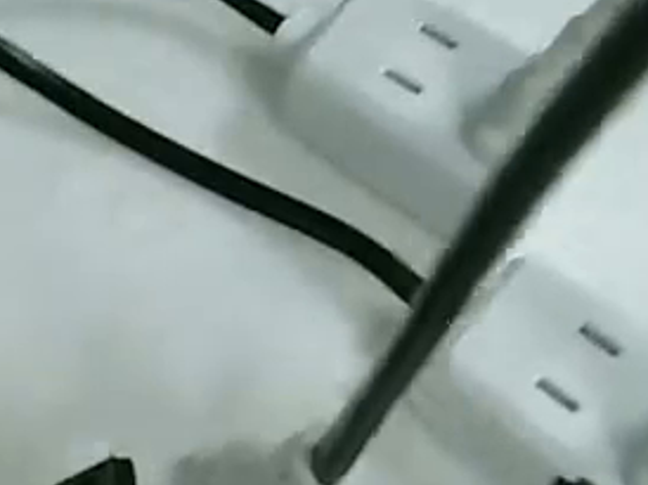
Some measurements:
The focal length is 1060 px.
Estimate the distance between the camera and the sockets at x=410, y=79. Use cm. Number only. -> 19.2
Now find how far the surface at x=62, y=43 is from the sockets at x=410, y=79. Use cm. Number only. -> 6.7
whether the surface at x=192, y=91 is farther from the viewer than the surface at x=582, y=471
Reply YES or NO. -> YES.
